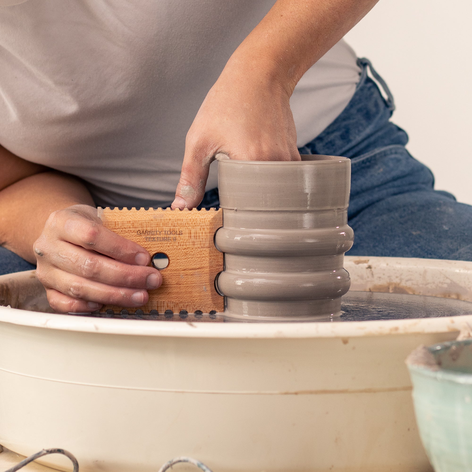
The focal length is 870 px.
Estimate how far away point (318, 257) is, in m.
0.63
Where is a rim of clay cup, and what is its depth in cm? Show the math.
Position in the image: (295, 162)
Edge pixels: (218, 162), (348, 159)
Size in the image = sqrt((348 - 218)^2 + (162 - 159)^2) = 130 px
Real size ≈ 9.4 cm
Distance = focal length * real size / size in the image = 870 * 9.4 / 130 = 62.9 cm
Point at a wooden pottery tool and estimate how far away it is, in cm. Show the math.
Position in the image: (174, 259)
Edge pixels: (147, 209), (208, 320)
Size in the image = sqrt((208 - 147)^2 + (320 - 209)^2) = 127 px
Real size ≈ 9.6 cm
Distance = focal length * real size / size in the image = 870 * 9.6 / 127 = 65.8 cm
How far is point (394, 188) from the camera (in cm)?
94.5
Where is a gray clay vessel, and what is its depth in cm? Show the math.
Position in the image: (284, 237)
Edge pixels: (277, 319), (289, 162)
Size in the image = sqrt((289 - 277)^2 + (319 - 162)^2) = 157 px
Real size ≈ 11.3 cm
Distance = focal length * real size / size in the image = 870 * 11.3 / 157 = 62.6 cm
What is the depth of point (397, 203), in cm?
92.1
